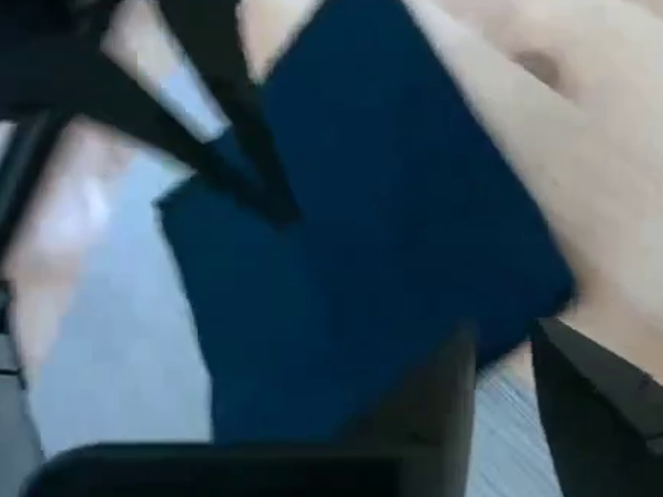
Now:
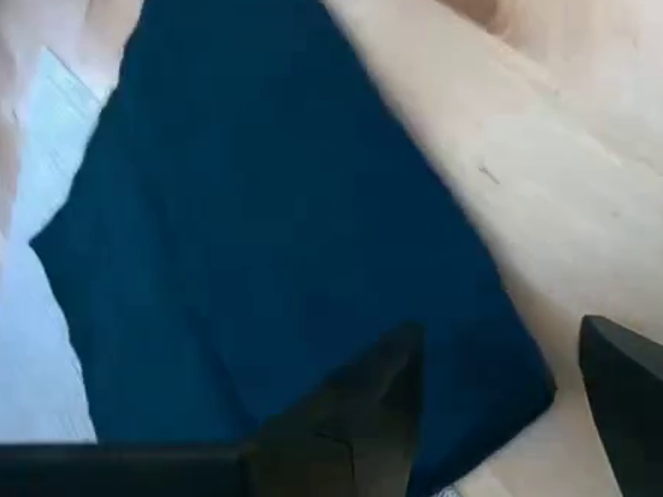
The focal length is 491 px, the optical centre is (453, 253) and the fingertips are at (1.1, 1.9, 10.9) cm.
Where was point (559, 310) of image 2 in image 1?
[583, 249]
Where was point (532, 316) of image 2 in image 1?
[566, 253]
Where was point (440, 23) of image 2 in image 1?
[520, 77]
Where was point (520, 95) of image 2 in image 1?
[570, 129]
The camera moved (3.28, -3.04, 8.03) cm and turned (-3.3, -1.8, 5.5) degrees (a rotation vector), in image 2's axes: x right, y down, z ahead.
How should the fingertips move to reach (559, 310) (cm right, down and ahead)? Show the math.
Same point in image 1: (583, 249)
Lens distortion: small
Without the rotation = (583, 249) rotated by (3.3, 1.8, -5.5) degrees = (598, 207)
Disparity in y = 207 - 310 = -103 px
Pixels from centre = 207 - 253 = -46 px
Depth = (focal length * move down - pixels from centre * move ahead) / disparity = (491 * (-3.04) - (-46) * 8.03) / (-103) = (-1492.64 - (-369.38)) / (-103) = -1123.26 / (-103) = 10.9 cm
Right of the camera = (x - centre x) * depth / focal length = (559 - 453) * 10.9 / 491 = 2.4 cm
Down from the camera = (y - centre y) * depth / focal length = (310 - 253) * 10.9 / 491 = 1.3 cm
Offset = (right, down, depth) - fingertips = (2.4, 1.3, 10.9) - (1.1, 1.9, 10.9) = (1.3, -0.6, 0.0) cm
Between the fingers? yes
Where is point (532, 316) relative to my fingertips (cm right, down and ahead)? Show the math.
Same point in image 1: (566, 253)
Lens distortion: small
Without the rotation = (566, 253) rotated by (3.3, 1.8, -5.5) degrees = (581, 213)
Disparity in y = 213 - 316 = -103 px
Pixels from centre = 213 - 253 = -40 px
Depth = (focal length * move down - pixels from centre * move ahead) / disparity = (491 * (-3.04) - (-40) * 8.03) / (-103) = (-1492.64 - (-321.2)) / (-103) = -1171.44 / (-103) = 11.4 cm
Right of the camera = (x - centre x) * depth / focal length = (532 - 453) * 11.4 / 491 = 1.8 cm
Down from the camera = (y - centre y) * depth / focal length = (316 - 253) * 11.4 / 491 = 1.5 cm
Offset = (right, down, depth) - fingertips = (1.8, 1.5, 11.4) - (1.1, 1.9, 10.9) = (0.7, -0.4, 0.5) cm
Between the fingers? maybe
